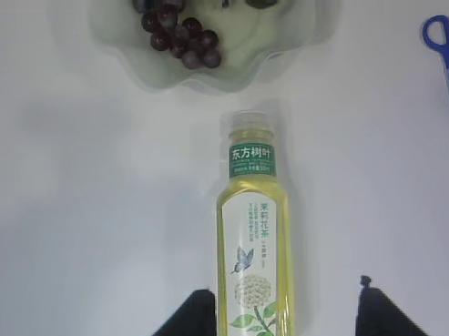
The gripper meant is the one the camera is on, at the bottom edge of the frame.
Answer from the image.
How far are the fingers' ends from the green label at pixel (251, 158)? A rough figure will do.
About 27 cm straight-line.
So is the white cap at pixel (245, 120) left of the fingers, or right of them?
It's left for the white cap at pixel (245, 120).
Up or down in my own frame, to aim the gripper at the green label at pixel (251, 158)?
To aim directly at the green label at pixel (251, 158), the end effector must shift, in its own frame, down.
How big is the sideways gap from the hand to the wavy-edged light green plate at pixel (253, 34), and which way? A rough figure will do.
Roughly 3 cm left for the wavy-edged light green plate at pixel (253, 34).
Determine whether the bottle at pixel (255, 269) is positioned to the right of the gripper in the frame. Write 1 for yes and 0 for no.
0
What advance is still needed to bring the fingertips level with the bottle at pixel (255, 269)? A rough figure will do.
About 21 cm along the axis.
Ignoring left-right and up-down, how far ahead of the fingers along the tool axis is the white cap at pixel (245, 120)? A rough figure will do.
29 cm from the fingertips.
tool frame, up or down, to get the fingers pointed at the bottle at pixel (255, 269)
In the gripper's own frame, pointing straight at the bottle at pixel (255, 269) requires the gripper to move down.
